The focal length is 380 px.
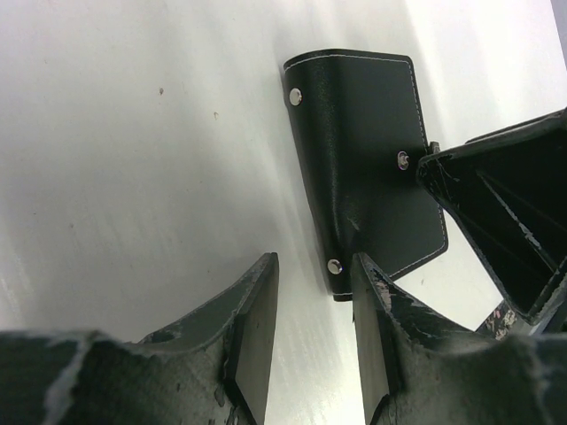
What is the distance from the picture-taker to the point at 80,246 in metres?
0.12

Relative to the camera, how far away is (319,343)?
165mm

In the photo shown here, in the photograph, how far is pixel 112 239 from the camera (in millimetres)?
124

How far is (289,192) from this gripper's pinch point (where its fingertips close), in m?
0.03

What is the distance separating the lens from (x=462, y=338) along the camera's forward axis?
6.7 cm

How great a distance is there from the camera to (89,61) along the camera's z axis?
12.7 centimetres

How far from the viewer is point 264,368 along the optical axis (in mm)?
109

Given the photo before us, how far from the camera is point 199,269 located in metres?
0.14

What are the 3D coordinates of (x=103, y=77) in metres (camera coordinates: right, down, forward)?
(-0.057, -0.043, 0.128)

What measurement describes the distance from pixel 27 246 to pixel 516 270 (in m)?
0.15

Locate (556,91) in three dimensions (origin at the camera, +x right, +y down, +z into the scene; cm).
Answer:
(28.9, -12.8, 37.6)

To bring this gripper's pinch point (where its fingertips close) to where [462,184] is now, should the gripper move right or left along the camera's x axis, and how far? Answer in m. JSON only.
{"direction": "right", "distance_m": 0.058}

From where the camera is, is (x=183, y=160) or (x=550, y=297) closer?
(x=550, y=297)

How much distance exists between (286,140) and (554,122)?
3.95 inches

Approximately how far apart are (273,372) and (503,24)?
0.34m

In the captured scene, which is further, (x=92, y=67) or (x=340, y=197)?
(x=340, y=197)

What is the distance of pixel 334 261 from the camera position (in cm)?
16.2

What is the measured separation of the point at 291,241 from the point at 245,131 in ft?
0.16

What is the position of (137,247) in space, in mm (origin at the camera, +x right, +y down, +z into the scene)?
(-47, 11, 128)

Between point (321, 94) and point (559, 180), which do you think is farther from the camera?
point (321, 94)

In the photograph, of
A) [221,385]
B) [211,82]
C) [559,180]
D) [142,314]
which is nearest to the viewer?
[221,385]

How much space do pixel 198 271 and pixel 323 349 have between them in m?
0.07

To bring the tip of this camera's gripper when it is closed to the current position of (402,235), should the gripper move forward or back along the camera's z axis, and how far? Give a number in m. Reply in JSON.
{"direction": "forward", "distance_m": 0.030}

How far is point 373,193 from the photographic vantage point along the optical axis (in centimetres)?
17.0

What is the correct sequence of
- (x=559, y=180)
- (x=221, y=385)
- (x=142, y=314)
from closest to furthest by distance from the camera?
1. (x=221, y=385)
2. (x=559, y=180)
3. (x=142, y=314)

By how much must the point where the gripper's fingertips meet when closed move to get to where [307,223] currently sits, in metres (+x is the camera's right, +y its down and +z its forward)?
(-0.001, -0.014, 0.020)

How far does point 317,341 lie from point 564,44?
0.53 metres
